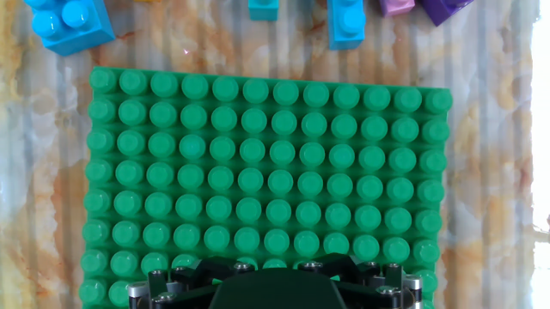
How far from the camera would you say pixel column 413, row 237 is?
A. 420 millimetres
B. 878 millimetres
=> A
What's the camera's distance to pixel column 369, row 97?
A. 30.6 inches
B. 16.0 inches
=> B
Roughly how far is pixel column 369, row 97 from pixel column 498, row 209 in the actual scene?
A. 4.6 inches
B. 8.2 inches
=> B
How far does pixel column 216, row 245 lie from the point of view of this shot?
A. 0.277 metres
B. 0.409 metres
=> B
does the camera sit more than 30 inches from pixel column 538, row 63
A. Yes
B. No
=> B
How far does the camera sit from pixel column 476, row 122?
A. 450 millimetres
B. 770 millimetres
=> A
